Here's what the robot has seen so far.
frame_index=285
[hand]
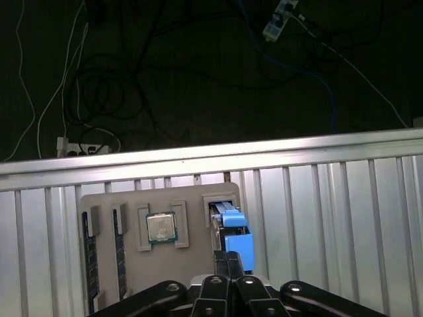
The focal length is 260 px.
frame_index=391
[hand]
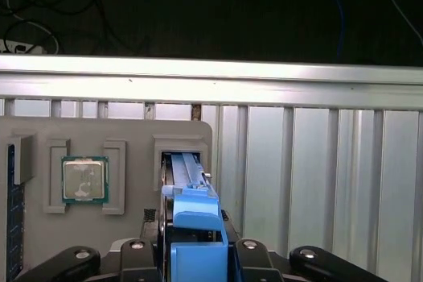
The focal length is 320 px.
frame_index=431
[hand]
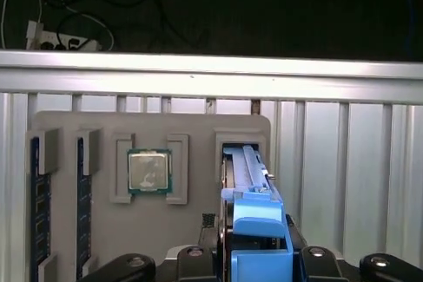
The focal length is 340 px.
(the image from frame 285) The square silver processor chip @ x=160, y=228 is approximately 4 cm in width.
